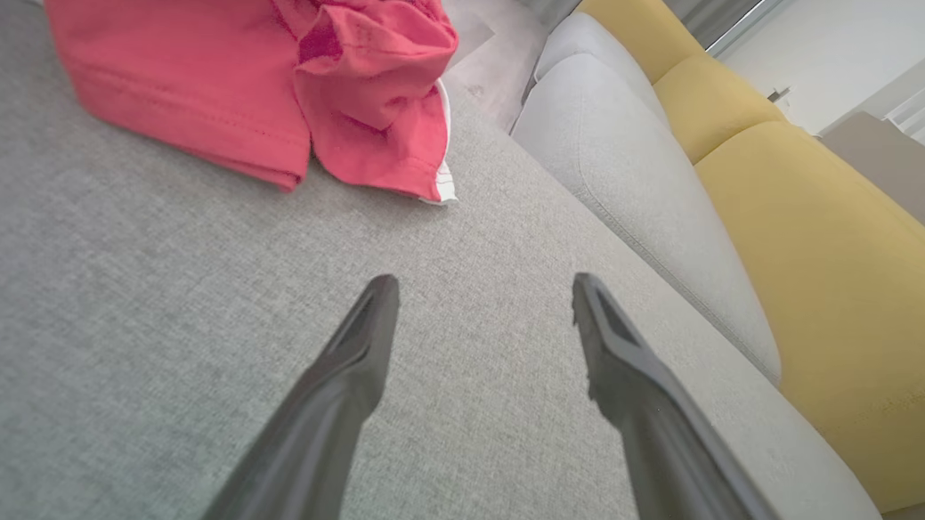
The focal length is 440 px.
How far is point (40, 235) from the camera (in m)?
0.117
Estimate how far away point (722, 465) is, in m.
0.060
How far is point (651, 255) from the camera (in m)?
0.636
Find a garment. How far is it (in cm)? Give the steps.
Pixel: (269, 28)
Edge pixels: (60, 58), (450, 58)
Apparent size = 450 - 60 = 390 px
True size ≈ 13.8 cm
Distance = focal length · true size / apparent size = 440 · 13.8 / 390 = 15.6 cm
